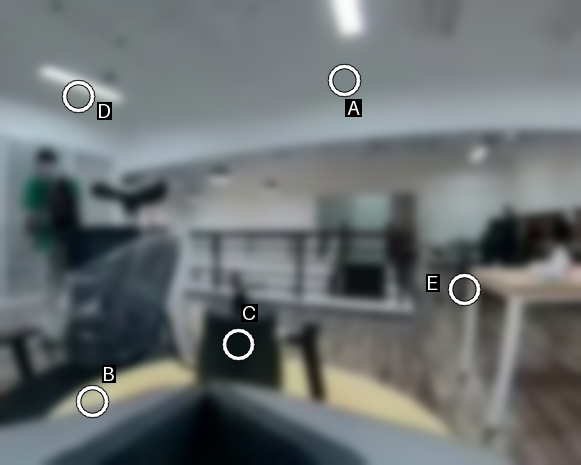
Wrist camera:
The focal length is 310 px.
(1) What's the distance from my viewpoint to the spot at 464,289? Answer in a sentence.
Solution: The spot at 464,289 has a depth from the camera of 15.8 feet.
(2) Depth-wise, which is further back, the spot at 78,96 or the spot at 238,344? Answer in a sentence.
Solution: In terms of distance to the camera, between the spot at 78,96 and the spot at 238,344 the larger belongs to the spot at 78,96.
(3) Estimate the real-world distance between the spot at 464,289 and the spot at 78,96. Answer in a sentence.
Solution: The segment joining the spot at 464,289 and the spot at 78,96 has a length of 23.2 feet.
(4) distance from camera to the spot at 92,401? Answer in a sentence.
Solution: The range from the camera to the spot at 92,401 is 1.2 feet.
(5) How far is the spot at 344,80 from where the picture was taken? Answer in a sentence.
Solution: From the lens, the spot at 344,80 is about 12.6 feet away.
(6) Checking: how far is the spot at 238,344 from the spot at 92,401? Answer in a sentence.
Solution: From the spot at 238,344 to the spot at 92,401 it is 0.8 feet.
